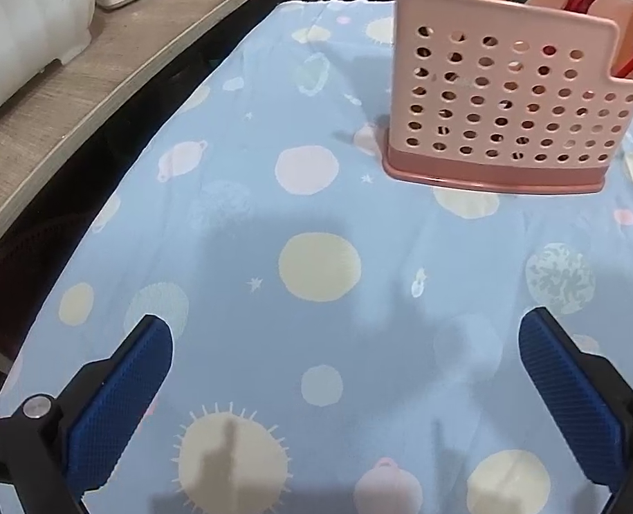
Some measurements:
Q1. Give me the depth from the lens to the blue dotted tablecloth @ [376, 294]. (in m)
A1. Maybe 0.26 meters.

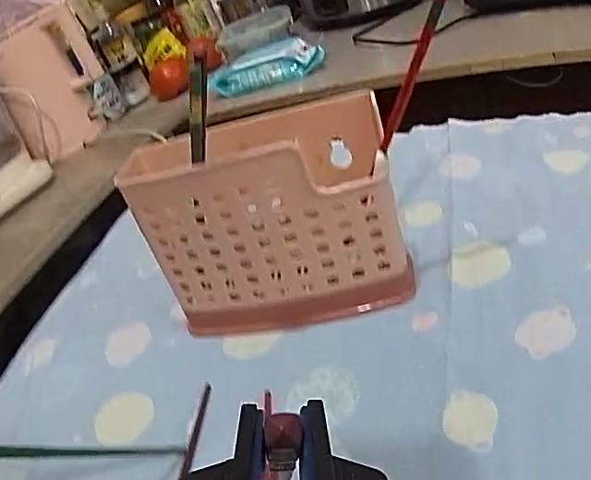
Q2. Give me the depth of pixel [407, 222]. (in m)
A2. Maybe 0.50 meters.

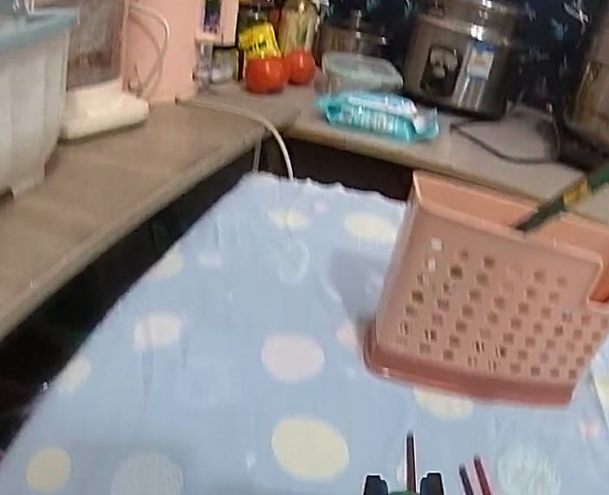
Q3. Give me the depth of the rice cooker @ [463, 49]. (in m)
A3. Maybe 0.98 meters.

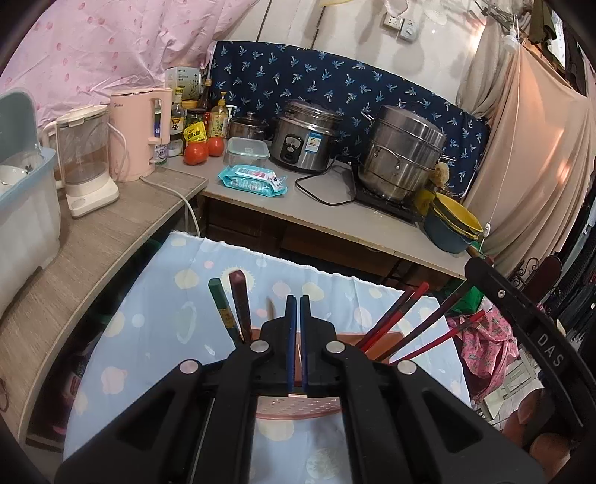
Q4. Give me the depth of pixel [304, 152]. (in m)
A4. Maybe 0.79 meters.

